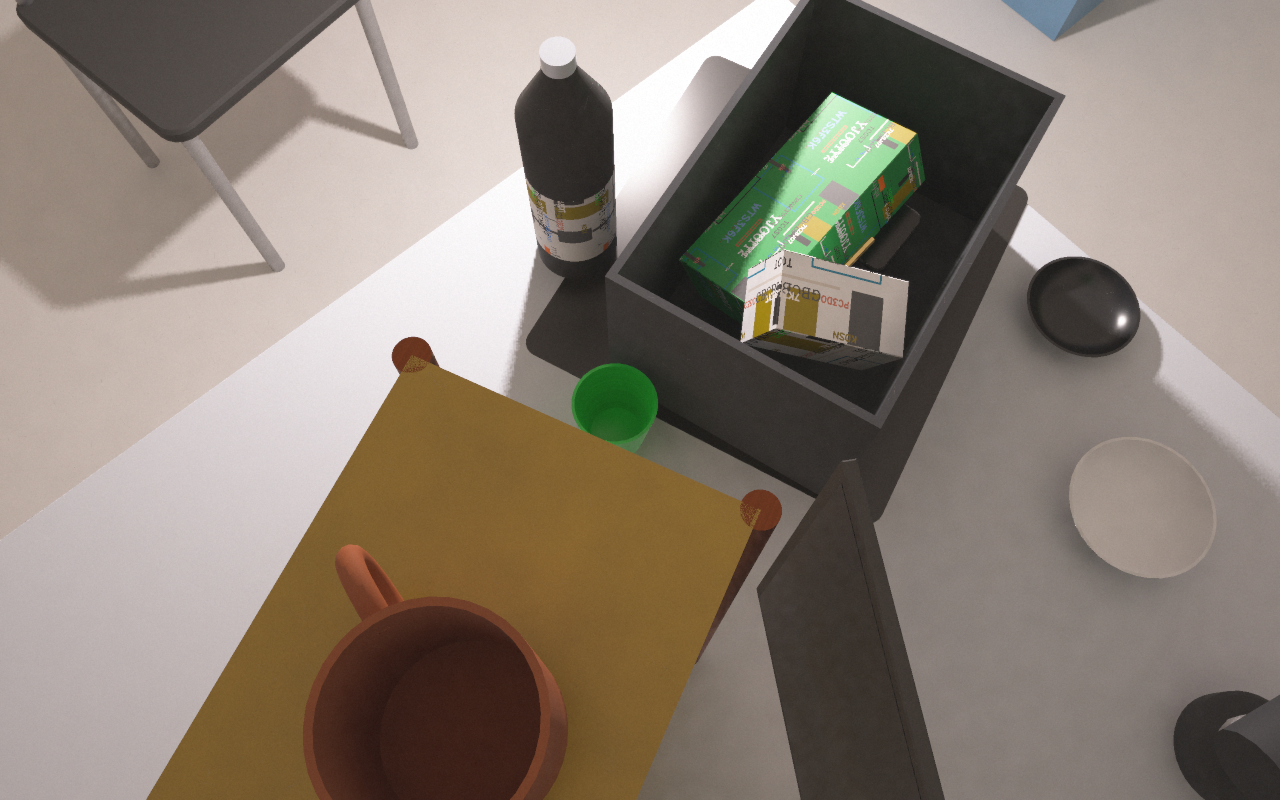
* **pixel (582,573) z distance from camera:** 411 millimeters
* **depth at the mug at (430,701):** 388 millimeters
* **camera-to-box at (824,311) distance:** 819 millimeters
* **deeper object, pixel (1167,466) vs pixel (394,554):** pixel (1167,466)
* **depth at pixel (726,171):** 994 millimeters
